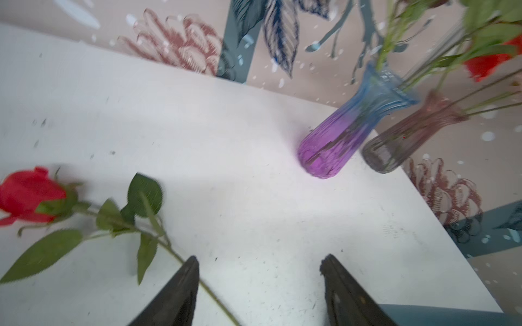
Q: If I put my fingers on the left side of the leaf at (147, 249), from the camera's view, are they between the leaf and the blue vase?
A) no
B) yes
A: A) no
Q: Is it untrue that the leaf is not right of the blue vase?
A) no
B) yes
A: A) no
Q: If a second camera were placed far out along the first camera's view direction, facing back at it, which object would it see as closer, the leaf or the blue vase?
A) the leaf
B) the blue vase
A: B) the blue vase
Q: For an observer way out past the blue vase and the leaf, facing the camera, which would be the background object, the blue vase or the leaf?
A) the blue vase
B) the leaf
A: B) the leaf
